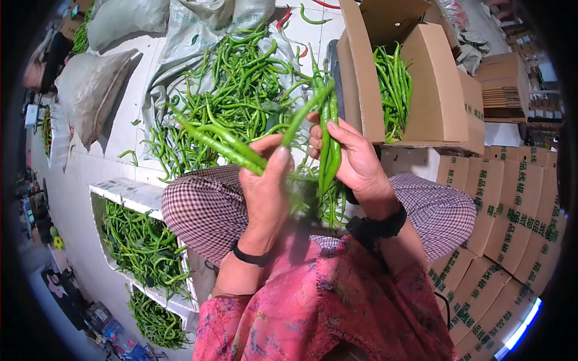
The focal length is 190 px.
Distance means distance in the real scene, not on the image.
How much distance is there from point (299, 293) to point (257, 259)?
3.60 inches

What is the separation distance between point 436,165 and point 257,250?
86.3 cm

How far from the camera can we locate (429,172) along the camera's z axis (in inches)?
26.63

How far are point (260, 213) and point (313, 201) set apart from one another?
1.560 feet

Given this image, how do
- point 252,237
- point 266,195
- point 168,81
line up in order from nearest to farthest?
point 266,195, point 252,237, point 168,81

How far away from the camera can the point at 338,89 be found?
544 mm

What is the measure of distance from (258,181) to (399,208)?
0.227 m

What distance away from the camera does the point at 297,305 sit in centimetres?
20.9

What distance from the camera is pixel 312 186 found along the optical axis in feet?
2.259

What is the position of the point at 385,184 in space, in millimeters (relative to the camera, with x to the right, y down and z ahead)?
(145, 22, 255)

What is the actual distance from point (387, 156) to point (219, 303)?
2.389 feet

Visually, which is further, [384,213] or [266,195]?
[384,213]

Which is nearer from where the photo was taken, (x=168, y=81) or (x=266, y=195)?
(x=266, y=195)

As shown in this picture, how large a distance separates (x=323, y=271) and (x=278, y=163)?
0.185 m

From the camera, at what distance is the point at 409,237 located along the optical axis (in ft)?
0.823

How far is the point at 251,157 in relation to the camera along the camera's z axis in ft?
0.787

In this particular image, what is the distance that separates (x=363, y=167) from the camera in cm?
24.8

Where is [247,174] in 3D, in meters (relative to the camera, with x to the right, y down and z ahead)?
(-0.058, 0.005, 0.250)

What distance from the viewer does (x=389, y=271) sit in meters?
0.303

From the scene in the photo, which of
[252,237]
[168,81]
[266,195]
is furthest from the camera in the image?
[168,81]

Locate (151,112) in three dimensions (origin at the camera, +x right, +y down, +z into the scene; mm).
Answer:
(-592, -247, 596)

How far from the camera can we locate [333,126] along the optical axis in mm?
247
